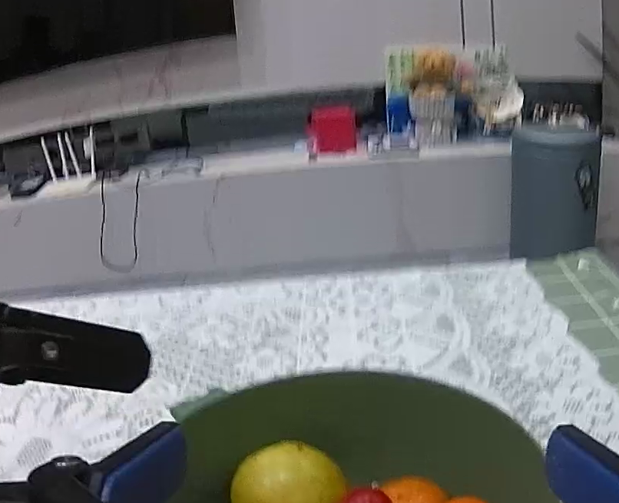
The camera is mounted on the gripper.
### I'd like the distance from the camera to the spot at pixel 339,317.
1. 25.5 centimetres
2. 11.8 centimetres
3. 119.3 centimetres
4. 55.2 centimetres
4

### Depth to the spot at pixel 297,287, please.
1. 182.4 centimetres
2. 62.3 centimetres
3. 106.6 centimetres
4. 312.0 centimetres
2

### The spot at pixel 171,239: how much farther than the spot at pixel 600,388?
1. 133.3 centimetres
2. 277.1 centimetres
1

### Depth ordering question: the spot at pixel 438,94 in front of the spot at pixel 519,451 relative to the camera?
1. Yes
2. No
2

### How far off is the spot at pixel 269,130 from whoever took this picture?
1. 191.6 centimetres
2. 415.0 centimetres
1

